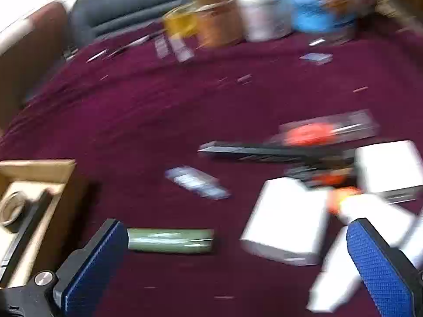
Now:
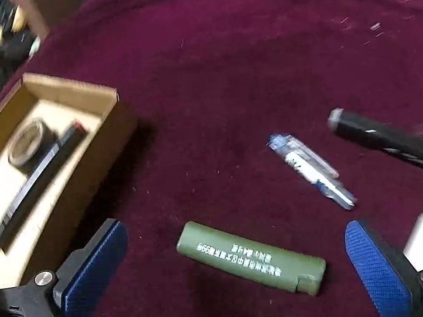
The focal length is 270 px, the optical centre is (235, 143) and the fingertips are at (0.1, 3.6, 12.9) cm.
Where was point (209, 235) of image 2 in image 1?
[143, 232]
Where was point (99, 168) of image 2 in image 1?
[67, 215]
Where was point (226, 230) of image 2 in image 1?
[154, 230]
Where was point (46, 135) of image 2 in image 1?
[26, 201]
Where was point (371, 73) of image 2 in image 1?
[240, 113]
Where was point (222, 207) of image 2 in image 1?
[149, 218]
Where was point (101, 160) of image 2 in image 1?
[68, 209]
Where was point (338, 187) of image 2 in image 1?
[218, 188]
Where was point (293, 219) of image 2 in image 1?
[190, 213]
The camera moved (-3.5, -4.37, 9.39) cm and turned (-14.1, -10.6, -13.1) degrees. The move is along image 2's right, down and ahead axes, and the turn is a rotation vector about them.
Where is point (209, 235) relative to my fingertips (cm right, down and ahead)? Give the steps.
In image 1: (143, 232)
Lens distortion: large, but it mostly cancels out here
Corrected for the turn = (143, 232) rotated by (14.1, 10.6, 13.1) degrees = (189, 145)
Shift in y = 145 − 235 = -90 px
Pixels from centre = 145 − 143 = 2 px
Depth = (focal length × move down − pixels from centre × move ahead) ÷ shift = (270 × (-4.37) − 2 × 9.39) ÷ (-90) = (-1179.9 − 18.78) ÷ (-90) = -1198.68 ÷ (-90) = 13.3 cm
Right of the camera ≈ -1.4 cm
Down from the camera ≈ 4.7 cm
From the fingertips = (right, down, depth) − fingertips = (-1.4, 4.7, 13.3) − (0.1, 3.6, 12.9) = (-1.5, 1.1, 0.4) cm
Would closing now pinch that exact spot? maybe
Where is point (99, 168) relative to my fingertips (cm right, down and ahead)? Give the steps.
In image 1: (67, 215)
Lens distortion: too large to triangulate
Depth ≈ 17.9 cm
Right of the camera ≈ -10.0 cm
Down from the camera ≈ 1.8 cm
From the fingertips = (right, down, depth) − fingertips = (-10.0, 1.8, 17.9) − (0.1, 3.6, 12.9) = (-10.1, -1.8, 5.0) cm
Would closing now pinch that exact spot? no
